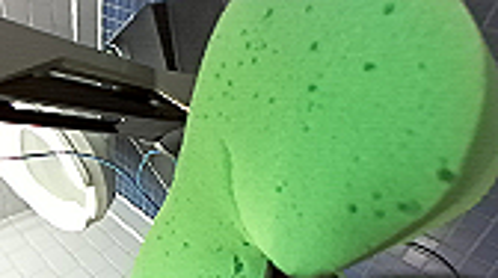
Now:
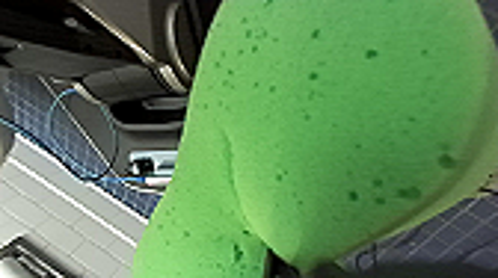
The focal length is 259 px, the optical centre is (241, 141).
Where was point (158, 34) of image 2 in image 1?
hidden
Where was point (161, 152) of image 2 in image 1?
hidden
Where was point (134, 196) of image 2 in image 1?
hidden
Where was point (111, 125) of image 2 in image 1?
hidden
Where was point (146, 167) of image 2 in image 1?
hidden
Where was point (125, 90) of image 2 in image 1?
hidden
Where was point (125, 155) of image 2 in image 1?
hidden
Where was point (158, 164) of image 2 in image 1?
hidden
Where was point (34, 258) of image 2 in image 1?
out of view
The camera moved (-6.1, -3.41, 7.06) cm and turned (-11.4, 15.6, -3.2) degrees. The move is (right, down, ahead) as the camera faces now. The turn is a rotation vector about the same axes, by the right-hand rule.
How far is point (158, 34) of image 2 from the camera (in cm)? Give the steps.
Match in image 1: hidden, so can't triangulate
Depth by eye ≈ 29.0 cm
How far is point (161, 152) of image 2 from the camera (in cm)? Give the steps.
Match in image 1: hidden, so can't triangulate
Depth by eye ≈ 46.2 cm
